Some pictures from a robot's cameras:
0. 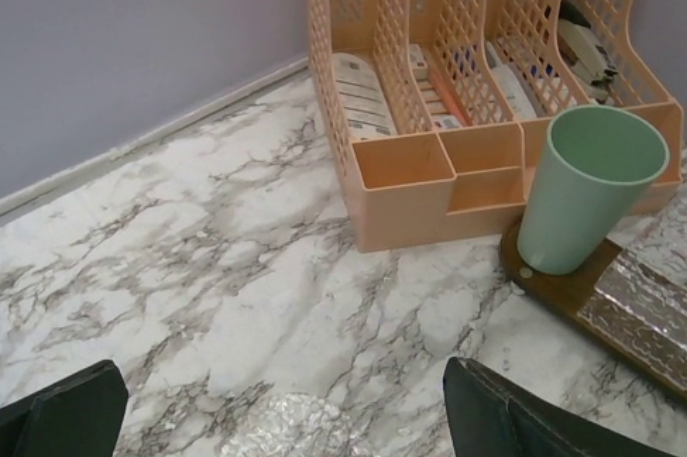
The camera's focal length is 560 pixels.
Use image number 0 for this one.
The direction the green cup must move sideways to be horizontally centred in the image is left.
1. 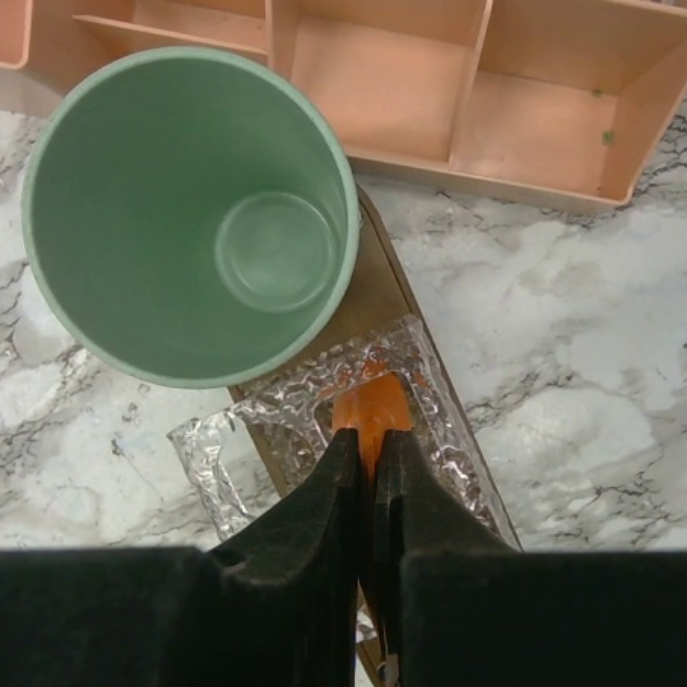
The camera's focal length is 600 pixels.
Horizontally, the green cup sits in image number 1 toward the left.
